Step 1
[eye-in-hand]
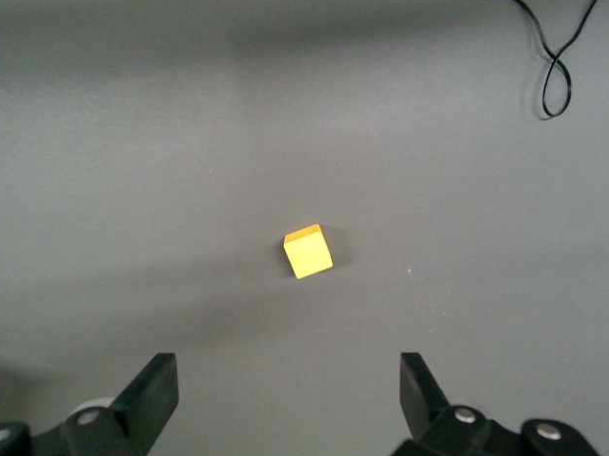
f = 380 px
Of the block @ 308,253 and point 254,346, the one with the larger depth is point 254,346.
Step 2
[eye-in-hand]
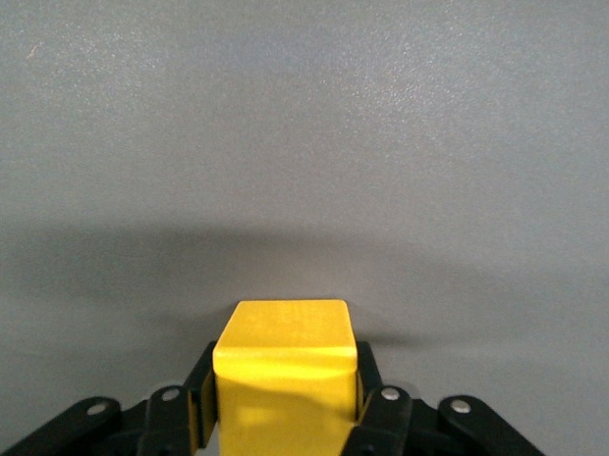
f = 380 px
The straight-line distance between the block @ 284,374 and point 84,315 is 11 centimeters.
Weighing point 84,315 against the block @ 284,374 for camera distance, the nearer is the block @ 284,374.
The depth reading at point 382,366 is 18 centimeters.
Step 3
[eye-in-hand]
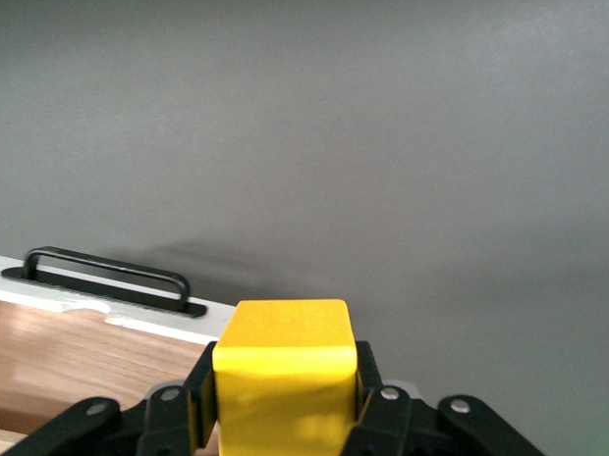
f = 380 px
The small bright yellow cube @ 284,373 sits 13 centimeters from the camera.
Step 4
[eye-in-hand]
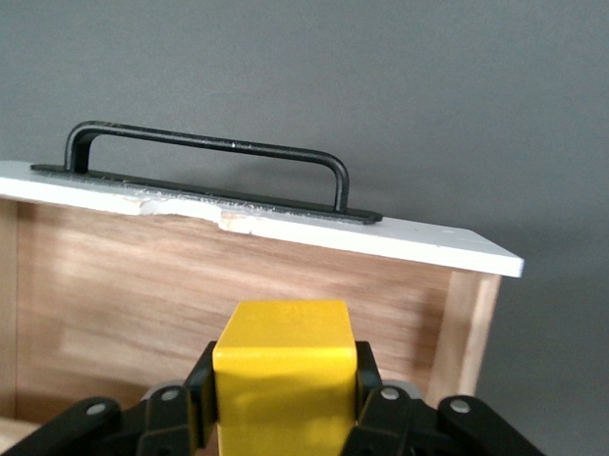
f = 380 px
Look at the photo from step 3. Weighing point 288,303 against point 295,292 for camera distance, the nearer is point 288,303.
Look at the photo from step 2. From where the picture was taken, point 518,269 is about 18 centimeters away.
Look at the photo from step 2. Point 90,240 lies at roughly 17 centimeters from the camera.
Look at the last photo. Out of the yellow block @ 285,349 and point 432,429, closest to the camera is point 432,429.
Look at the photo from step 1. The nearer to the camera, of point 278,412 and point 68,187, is point 68,187.
